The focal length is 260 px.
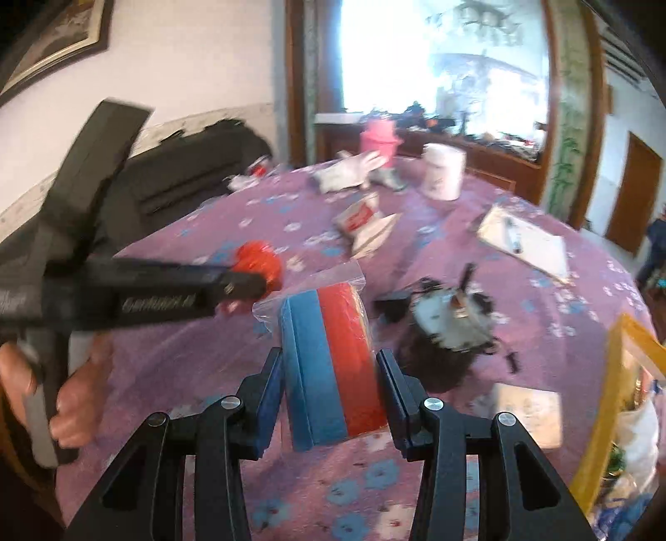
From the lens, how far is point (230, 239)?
13.26 inches

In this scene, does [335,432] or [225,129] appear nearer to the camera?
[335,432]

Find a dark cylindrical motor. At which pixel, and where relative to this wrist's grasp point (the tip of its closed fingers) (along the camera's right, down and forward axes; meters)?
(441, 333), offset (0.066, -0.009, 0.012)

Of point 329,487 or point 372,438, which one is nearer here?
point 329,487

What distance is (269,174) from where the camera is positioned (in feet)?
3.508

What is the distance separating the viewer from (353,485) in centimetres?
11.6

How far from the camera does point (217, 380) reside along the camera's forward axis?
17.2 cm

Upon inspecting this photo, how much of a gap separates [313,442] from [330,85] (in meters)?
1.686

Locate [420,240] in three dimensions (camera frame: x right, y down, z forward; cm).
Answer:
(12.6, -6.4, 33.1)

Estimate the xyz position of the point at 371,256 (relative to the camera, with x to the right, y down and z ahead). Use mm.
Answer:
(51, -37, 300)

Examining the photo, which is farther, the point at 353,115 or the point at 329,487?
the point at 353,115

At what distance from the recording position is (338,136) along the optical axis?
1.259m

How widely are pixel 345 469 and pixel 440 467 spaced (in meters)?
0.100

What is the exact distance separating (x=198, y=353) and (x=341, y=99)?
66.18 inches

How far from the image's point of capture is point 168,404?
0.150 meters

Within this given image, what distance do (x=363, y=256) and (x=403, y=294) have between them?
8.9 cm

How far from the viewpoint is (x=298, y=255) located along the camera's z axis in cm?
30.1

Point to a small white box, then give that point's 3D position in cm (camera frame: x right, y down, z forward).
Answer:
[526, 416], at (13.7, 8.9, 12.0)

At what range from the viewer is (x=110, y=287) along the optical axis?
0.068 metres
